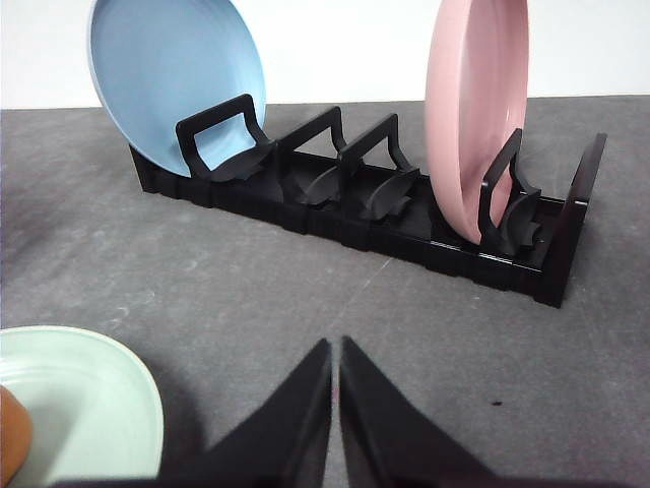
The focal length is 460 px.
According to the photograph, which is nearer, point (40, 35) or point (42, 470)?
point (42, 470)

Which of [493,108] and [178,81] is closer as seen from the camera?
[493,108]

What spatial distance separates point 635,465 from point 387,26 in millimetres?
596

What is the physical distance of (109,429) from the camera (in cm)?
23.7

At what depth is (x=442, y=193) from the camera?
28.2 cm

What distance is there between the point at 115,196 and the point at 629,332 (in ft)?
1.50

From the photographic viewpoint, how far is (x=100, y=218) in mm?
435

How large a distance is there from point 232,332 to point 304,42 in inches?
19.86

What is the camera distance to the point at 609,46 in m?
0.63

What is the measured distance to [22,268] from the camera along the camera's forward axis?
37.2 centimetres

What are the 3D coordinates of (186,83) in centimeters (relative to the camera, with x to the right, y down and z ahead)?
(-14.9, -16.1, 46.7)

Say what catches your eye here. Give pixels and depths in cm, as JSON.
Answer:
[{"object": "green plate", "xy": [86, 390], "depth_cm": 25.7}, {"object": "pink plate", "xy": [473, 107], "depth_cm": 35.5}, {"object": "blue plate", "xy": [178, 66], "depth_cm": 45.9}, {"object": "black rack", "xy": [355, 208], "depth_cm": 37.0}]

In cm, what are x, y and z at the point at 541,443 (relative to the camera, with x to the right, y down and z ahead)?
(10.2, 9.8, 22.6)

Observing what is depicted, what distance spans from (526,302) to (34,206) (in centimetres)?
46.2

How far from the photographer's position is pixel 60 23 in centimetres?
68.2

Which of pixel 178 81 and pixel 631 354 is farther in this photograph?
pixel 178 81

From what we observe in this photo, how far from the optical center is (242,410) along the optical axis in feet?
0.82

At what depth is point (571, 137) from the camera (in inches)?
21.42
